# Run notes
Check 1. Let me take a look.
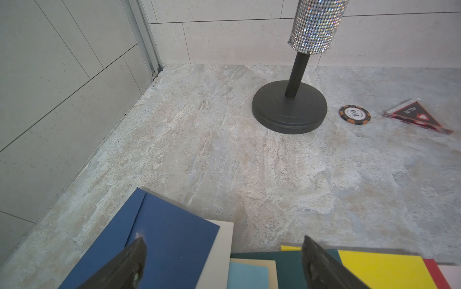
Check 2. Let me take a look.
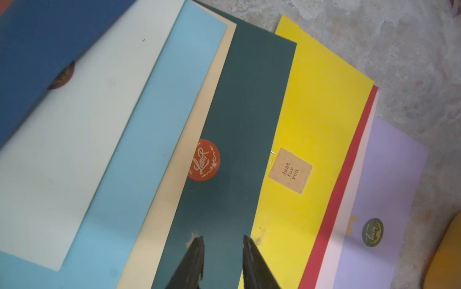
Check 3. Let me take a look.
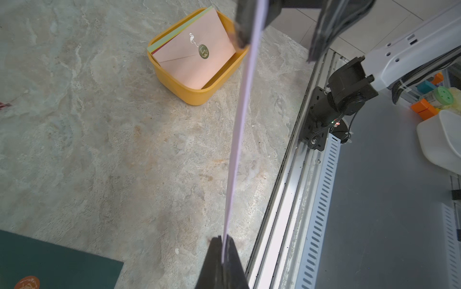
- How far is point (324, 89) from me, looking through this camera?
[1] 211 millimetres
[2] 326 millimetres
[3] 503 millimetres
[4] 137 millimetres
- 3
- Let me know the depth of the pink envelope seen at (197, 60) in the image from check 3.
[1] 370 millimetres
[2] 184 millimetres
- 1
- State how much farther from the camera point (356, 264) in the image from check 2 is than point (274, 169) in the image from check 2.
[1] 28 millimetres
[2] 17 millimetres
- 1
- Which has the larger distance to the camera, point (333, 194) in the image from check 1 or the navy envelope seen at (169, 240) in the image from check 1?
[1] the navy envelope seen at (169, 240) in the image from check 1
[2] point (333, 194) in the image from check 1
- 2
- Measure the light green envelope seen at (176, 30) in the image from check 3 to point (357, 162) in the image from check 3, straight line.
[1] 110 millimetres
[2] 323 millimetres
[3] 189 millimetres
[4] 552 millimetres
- 4
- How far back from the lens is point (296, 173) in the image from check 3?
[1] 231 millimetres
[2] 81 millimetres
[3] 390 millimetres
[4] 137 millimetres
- 3
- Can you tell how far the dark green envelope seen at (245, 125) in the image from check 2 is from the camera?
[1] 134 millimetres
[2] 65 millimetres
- 1
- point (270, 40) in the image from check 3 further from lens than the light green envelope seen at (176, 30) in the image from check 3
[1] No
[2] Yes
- 2
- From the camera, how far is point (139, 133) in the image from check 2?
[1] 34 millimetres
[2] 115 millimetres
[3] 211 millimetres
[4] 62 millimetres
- 2
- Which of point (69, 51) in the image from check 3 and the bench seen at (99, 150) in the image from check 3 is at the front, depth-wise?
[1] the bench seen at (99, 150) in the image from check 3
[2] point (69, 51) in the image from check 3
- 1
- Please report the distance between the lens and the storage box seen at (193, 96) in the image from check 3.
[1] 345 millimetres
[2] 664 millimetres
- 1
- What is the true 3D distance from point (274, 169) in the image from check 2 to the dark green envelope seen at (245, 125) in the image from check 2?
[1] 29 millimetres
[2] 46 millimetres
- 2
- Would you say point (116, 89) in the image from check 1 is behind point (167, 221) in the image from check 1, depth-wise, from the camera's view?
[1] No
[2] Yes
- 2
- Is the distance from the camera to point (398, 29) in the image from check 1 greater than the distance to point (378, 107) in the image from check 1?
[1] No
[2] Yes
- 2
